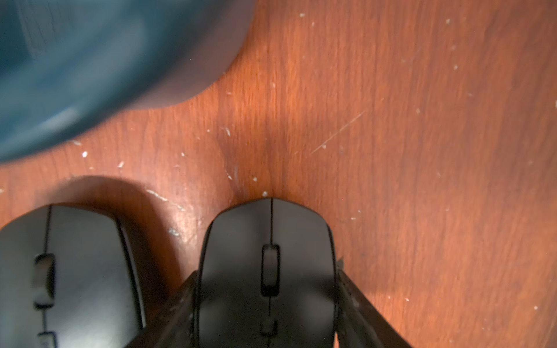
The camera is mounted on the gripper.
**Question:** L/R offset to the black mouse @ [72, 282] from the tips?
**Answer:** 0.071 m to the left.

